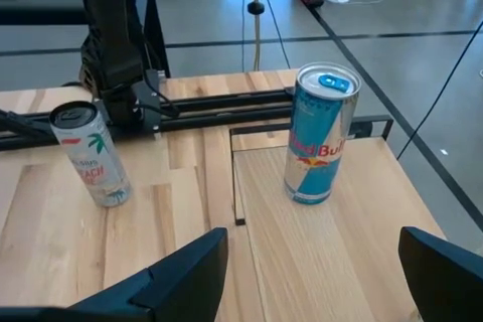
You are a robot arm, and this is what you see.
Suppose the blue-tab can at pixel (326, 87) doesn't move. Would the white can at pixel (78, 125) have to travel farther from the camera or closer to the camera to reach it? closer
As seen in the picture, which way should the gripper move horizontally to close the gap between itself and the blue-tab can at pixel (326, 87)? right
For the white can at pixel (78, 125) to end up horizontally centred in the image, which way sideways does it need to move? right
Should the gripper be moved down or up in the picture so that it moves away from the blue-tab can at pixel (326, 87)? down
